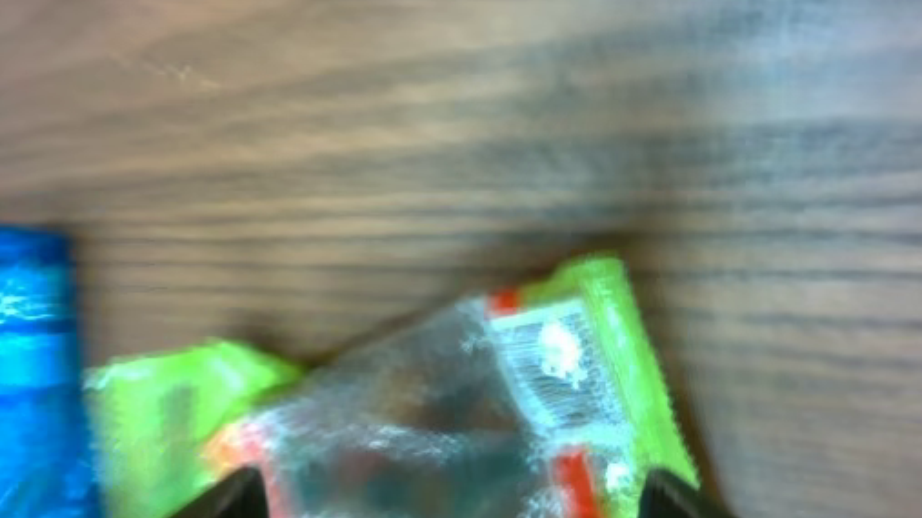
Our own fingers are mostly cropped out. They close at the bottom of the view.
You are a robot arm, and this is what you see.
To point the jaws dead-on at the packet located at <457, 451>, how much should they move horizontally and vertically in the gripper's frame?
To center the packet located at <457, 451> on the tool axis, the gripper moves 0.002m right and 0.023m down.
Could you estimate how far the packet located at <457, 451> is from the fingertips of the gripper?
The fingertips are 0.044m from the packet located at <457, 451>.
